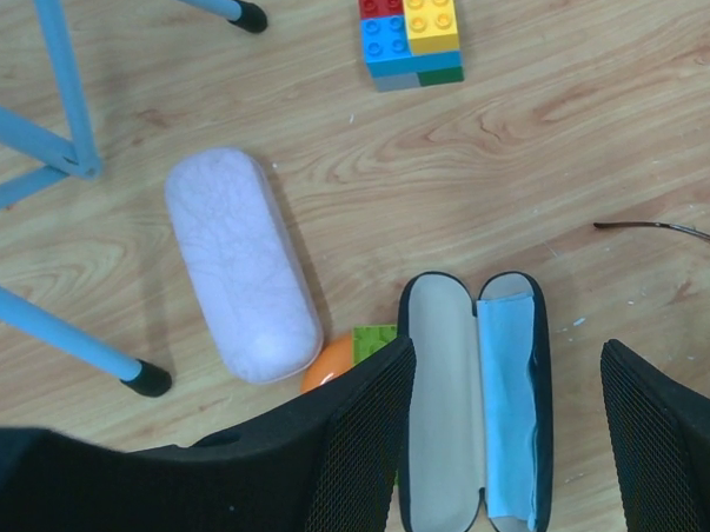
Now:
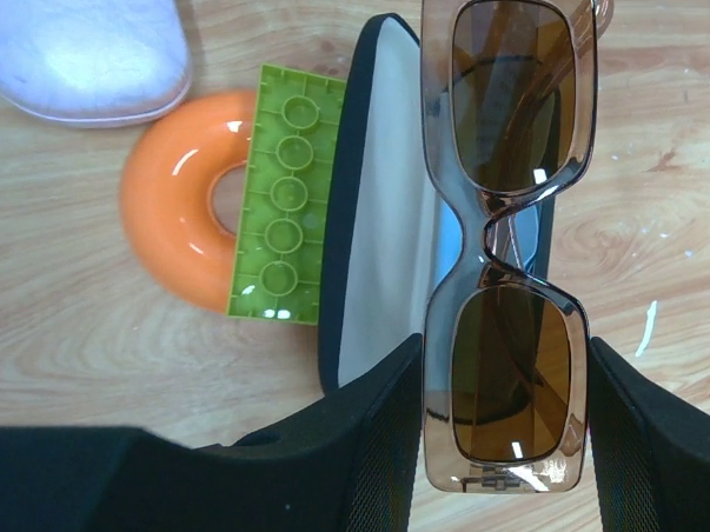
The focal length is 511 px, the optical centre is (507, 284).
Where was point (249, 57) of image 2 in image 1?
[354, 308]
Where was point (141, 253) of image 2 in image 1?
hidden
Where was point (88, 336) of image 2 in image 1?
hidden
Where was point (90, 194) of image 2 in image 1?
hidden
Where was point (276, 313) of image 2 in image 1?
hidden
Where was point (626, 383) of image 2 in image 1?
on the gripper
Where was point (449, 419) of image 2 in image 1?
moved
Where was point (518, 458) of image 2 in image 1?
out of view
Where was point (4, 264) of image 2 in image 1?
hidden
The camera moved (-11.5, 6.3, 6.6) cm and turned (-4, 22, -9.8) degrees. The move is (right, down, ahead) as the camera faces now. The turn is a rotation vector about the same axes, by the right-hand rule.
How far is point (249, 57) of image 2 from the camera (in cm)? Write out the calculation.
Same point in image 1: (354, 308)
Lens distortion: small
With the camera's turn undone = (354, 308) rotated by (4, -22, 9.8) degrees = (100, 221)
Shift in y = 221 - 57 = 164 px
Pixels from centre = 221 - 284 = -63 px
Depth = (focal length · move down - pixels from centre · move ahead) / shift = (511 · 6.3 - (-63) · 6.6) / 164 = (3219.3 - (-415.8)) / 164 = 3635.1 / 164 = 22.2 cm
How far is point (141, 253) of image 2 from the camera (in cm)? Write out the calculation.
Same point in image 1: hidden, so can't triangulate
Estimated depth ≈ 19.4 cm
